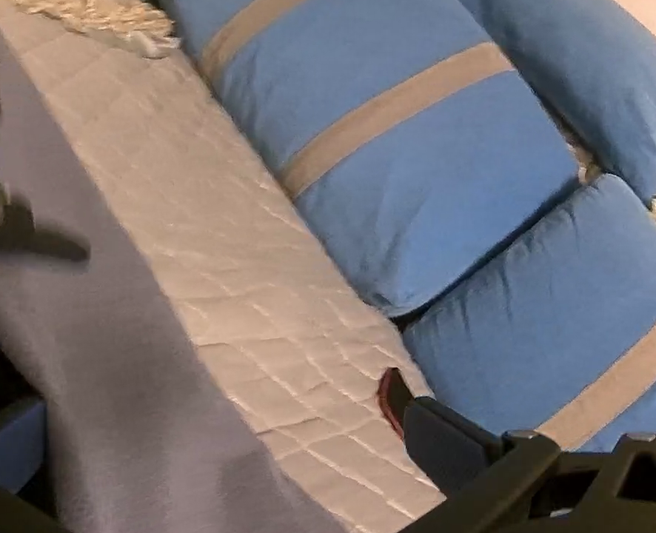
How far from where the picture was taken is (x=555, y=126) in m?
0.64

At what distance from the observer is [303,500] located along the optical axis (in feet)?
0.81

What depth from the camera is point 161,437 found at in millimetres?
212

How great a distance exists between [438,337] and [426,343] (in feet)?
0.05

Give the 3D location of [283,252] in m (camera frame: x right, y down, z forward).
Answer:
(-0.041, -0.013, 0.509)

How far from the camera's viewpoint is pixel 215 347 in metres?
0.33

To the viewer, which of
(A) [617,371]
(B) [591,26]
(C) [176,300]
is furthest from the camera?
(B) [591,26]

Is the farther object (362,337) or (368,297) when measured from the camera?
(368,297)

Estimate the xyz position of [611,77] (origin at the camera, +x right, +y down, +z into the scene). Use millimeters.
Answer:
(389, -247, 639)

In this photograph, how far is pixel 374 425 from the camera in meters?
0.43

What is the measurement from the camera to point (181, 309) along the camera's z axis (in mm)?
320

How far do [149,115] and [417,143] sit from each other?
287 millimetres

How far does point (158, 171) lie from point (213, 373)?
20.7 cm

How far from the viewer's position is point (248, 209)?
0.53m

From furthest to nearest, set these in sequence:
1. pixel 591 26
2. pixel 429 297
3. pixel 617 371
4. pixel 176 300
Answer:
1. pixel 591 26
2. pixel 429 297
3. pixel 617 371
4. pixel 176 300

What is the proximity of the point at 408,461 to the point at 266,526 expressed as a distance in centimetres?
24.1

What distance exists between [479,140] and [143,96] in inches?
14.54

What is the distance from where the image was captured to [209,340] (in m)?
0.32

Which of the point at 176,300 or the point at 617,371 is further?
the point at 617,371

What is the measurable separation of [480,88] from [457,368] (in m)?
0.32

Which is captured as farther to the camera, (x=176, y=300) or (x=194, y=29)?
(x=194, y=29)

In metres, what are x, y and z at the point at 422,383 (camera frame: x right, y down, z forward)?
(0.095, 0.115, 0.533)

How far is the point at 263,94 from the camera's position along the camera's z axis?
641 millimetres
